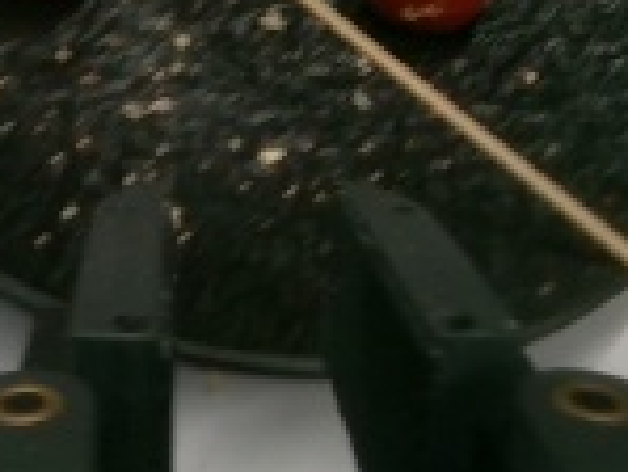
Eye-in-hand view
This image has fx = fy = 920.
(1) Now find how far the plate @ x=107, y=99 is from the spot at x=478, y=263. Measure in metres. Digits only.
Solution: 0.079
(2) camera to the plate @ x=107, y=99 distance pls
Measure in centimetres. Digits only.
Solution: 18.3
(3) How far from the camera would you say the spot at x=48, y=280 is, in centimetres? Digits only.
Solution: 14.6
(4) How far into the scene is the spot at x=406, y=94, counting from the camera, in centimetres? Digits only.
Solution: 20.5
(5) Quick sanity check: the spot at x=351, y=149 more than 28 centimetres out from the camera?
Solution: nope
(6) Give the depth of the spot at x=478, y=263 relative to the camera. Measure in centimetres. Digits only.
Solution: 17.5
